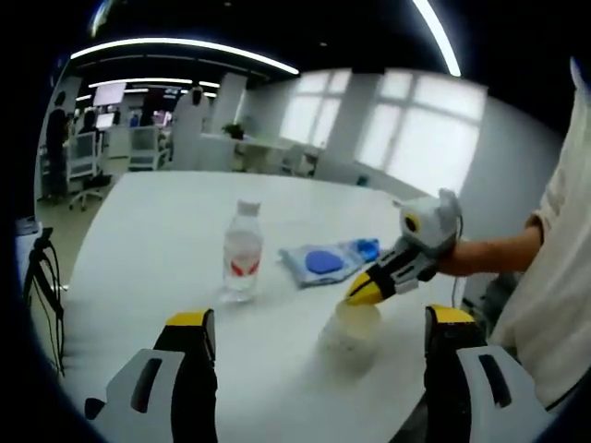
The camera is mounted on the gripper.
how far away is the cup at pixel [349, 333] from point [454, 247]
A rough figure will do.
0.2m
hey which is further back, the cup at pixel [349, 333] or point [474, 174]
point [474, 174]
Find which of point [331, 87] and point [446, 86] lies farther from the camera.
point [331, 87]
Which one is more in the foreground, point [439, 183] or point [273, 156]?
point [439, 183]
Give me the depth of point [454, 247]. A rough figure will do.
0.2m
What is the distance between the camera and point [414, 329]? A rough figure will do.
0.3m
